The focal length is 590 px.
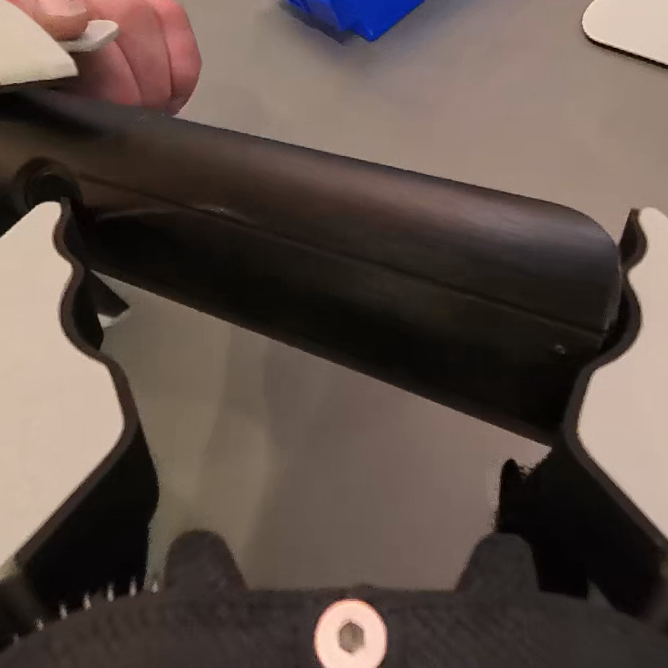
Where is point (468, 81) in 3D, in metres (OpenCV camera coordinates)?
(0.088, -0.164, 0.352)

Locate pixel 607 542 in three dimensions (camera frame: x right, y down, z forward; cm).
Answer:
(3.1, 2.2, 7.1)

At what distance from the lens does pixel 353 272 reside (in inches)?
4.00

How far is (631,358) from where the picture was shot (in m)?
0.08

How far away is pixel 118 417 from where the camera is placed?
7.7cm

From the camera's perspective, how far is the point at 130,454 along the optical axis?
74 millimetres

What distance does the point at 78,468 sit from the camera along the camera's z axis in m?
0.07

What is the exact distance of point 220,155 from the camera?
0.375 feet

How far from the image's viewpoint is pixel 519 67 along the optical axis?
33.7 centimetres

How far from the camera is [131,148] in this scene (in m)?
0.12

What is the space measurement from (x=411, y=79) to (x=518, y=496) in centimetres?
28.3

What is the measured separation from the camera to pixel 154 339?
37.6cm

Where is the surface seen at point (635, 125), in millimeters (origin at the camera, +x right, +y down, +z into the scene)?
(154, -107, 278)
